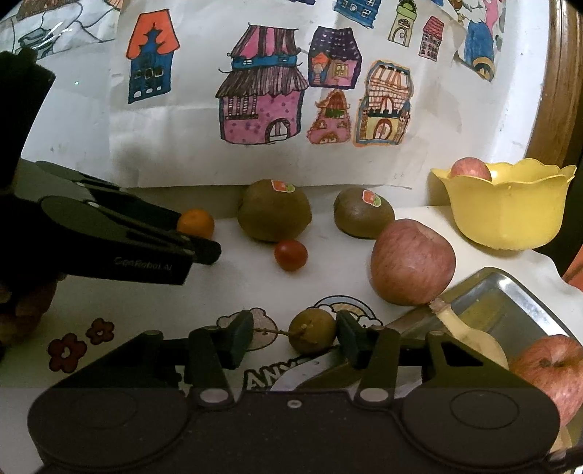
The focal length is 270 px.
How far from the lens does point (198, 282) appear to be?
0.628 feet

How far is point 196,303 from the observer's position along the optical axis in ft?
0.578

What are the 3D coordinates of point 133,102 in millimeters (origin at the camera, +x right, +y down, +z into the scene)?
(-130, -120, 168)

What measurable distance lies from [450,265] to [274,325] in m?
0.132

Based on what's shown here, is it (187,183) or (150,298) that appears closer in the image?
(150,298)

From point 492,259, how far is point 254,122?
1.070ft

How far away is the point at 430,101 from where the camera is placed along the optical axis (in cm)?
27.7

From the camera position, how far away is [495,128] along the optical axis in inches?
14.29

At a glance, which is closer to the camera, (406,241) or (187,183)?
(406,241)

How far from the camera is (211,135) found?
0.690 ft

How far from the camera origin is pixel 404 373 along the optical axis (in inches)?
5.54

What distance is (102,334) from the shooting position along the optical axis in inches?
5.42

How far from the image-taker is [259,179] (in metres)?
0.247

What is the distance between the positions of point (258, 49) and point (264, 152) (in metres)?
0.096

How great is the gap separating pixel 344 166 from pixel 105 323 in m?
0.264

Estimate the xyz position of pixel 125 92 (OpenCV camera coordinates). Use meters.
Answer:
(-0.135, -0.127, 0.160)

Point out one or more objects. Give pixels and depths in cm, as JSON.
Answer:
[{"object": "stemmed brown-green longan", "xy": [312, 334], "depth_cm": 14.6}, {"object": "white bench", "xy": [328, 281], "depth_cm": 21.5}]
